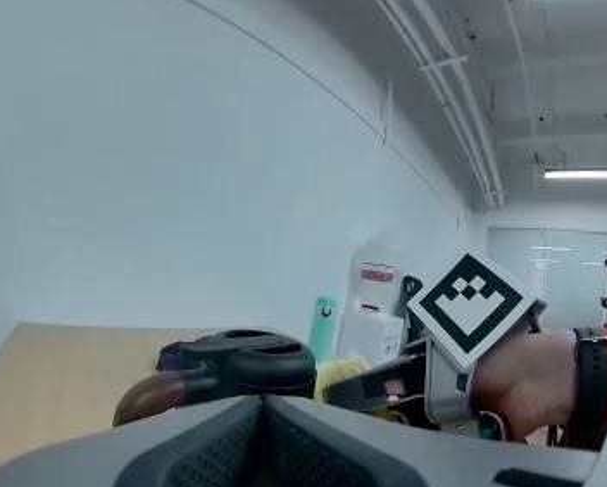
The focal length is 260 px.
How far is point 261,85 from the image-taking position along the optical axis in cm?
123.5

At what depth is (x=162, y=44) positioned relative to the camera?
0.862 meters

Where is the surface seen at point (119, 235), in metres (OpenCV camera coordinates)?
(-0.636, -0.038, 0.776)

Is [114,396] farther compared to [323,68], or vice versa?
[323,68]

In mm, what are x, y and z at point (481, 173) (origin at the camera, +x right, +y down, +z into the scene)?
(2706, -1078, 3631)

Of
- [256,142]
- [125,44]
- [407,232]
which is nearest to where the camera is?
[125,44]

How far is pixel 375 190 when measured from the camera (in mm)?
2017

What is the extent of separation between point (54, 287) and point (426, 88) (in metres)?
3.769

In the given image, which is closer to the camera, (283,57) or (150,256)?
(150,256)

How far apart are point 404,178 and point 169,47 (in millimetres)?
2144

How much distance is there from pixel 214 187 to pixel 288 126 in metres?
0.585

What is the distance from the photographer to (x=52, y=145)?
600mm

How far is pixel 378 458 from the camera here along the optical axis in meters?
0.058

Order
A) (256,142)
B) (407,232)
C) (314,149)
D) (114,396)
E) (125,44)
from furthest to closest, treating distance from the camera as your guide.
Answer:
(407,232) > (314,149) > (256,142) > (125,44) > (114,396)

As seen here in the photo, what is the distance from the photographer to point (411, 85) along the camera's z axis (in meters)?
2.677

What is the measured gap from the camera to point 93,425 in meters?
0.272

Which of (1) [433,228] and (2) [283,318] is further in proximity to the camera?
(1) [433,228]

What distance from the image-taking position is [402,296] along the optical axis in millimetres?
2421

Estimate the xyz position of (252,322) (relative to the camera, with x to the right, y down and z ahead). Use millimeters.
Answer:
(-241, 379, 1200)

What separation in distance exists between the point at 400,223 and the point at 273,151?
1.509m

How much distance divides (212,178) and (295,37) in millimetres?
1146

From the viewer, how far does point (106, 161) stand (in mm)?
737

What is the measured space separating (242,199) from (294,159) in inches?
16.28
